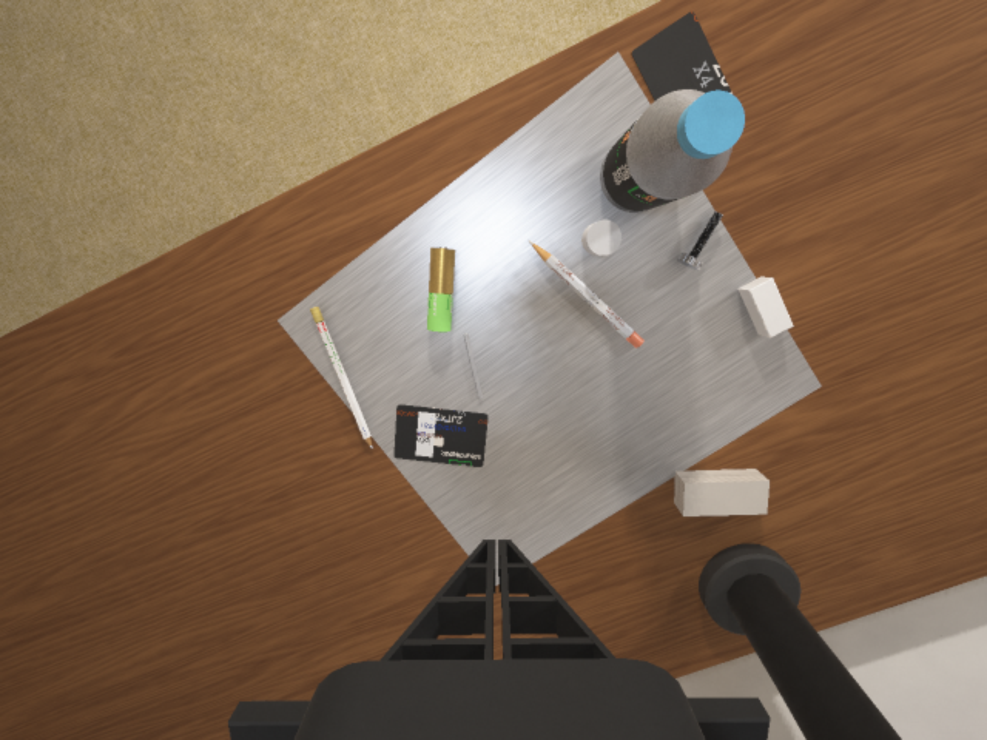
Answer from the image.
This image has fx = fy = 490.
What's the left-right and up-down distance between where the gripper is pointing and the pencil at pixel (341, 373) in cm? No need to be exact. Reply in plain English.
Centering the claw on the pencil at pixel (341, 373) means moving it 14 cm to the left and 0 cm up.
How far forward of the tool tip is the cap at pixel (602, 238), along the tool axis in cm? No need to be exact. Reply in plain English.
For the fingertips to be even with the cap at pixel (602, 238), the arm must advance 24 cm.
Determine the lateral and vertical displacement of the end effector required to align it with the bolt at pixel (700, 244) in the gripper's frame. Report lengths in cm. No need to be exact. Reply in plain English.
In the plane perpendicular to the gripper's axis, the tool must move to align with the bolt at pixel (700, 244) by 17 cm to the right and 12 cm up.
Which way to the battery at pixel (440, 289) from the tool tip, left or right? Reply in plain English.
Relative to the end effector, the battery at pixel (440, 289) falls on the left.
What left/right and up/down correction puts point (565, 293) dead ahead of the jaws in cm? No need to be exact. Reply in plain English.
In the plane perpendicular to the gripper's axis, the tool must move to align with point (565, 293) by 6 cm to the right and 8 cm up.
